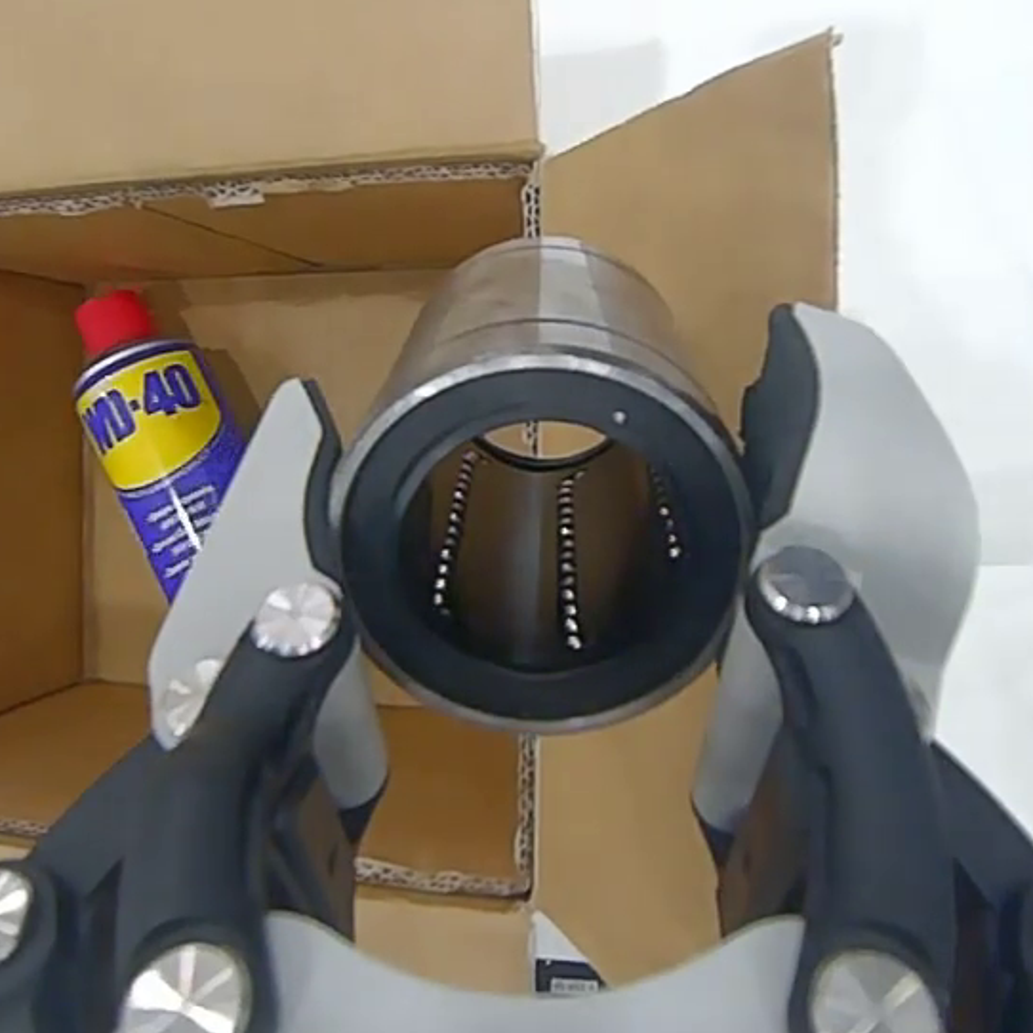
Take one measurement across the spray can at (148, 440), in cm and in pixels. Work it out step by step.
Real span ≈ 5.8 cm
Opposite edges: (102, 463), (221, 404)
Apparent span = √((221 - 102)² + (463 - 404)²) = 133 px
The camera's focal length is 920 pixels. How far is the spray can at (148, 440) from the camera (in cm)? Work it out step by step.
Depth = focal length · real span / apparent span = 920 · 5.8 / 133 = 40.1 cm
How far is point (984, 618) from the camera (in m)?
0.40
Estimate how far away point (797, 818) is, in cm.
7.7
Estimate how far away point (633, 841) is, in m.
0.23
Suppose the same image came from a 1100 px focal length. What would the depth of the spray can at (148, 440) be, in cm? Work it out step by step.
Depth = focal length · real span / apparent span = 1100 · 5.8 / 133 = 48.0 cm
